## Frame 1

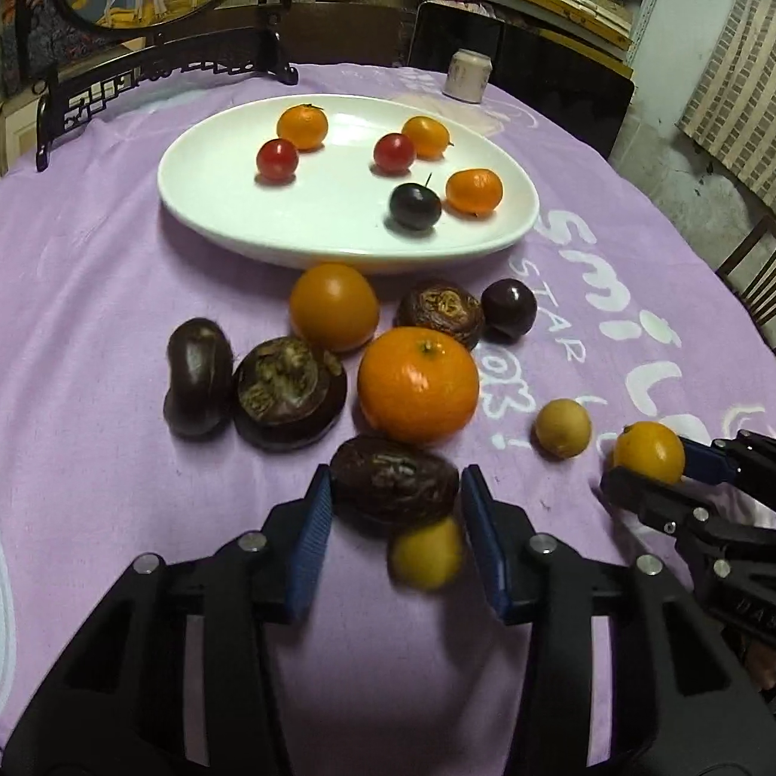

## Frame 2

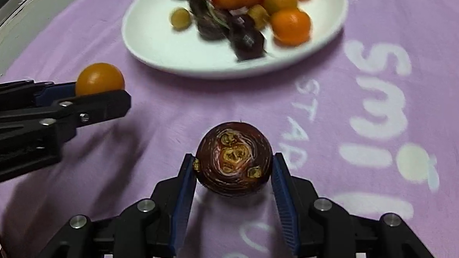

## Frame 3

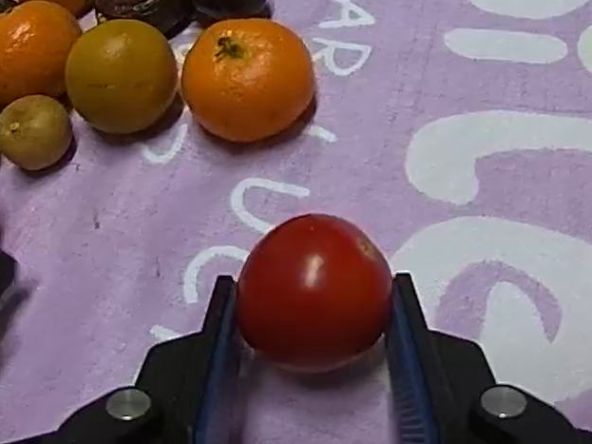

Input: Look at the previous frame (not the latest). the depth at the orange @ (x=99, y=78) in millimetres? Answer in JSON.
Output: {"result_mm": 139}
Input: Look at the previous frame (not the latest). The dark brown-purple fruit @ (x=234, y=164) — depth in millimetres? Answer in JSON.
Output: {"result_mm": 110}
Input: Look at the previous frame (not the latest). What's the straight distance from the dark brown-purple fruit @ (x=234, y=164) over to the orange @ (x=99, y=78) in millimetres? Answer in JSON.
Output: {"result_mm": 104}
